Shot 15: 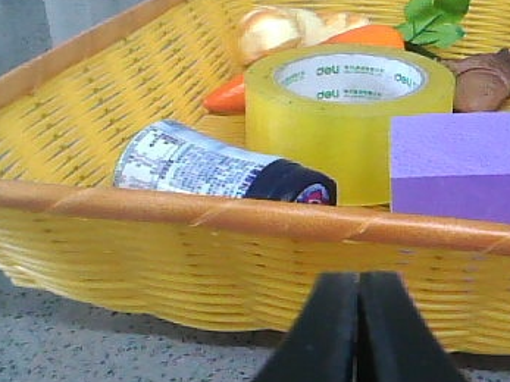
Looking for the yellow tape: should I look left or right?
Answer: right
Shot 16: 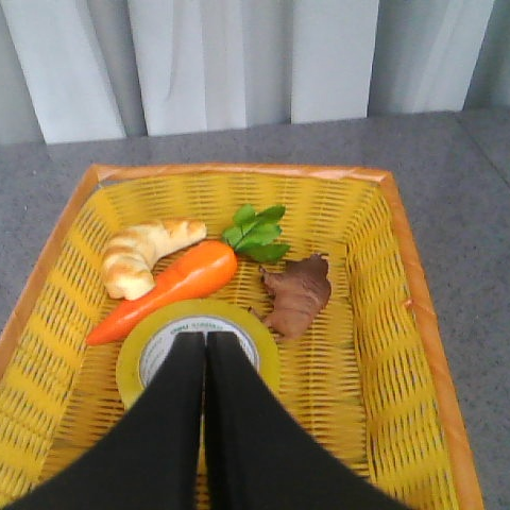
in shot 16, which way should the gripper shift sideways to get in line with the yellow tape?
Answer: left
